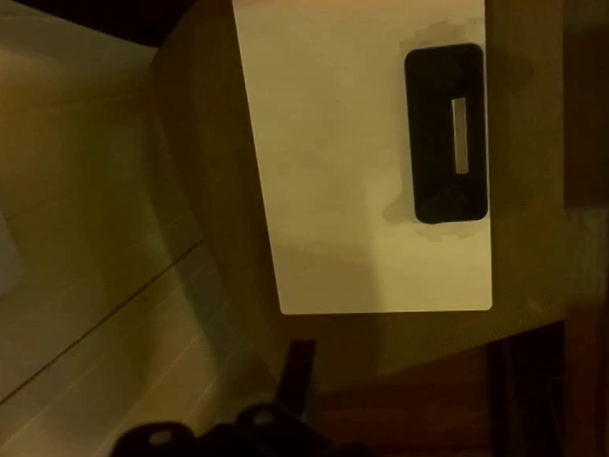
What's the real length of the black handle, longest dimension? approximately 13.2 centimeters
Give an estimate of the distance between the white board at x=343, y=171 and the black handle at x=433, y=141. approximately 8.2 centimeters
Please work out how wide the black handle is. approximately 6.0 centimeters
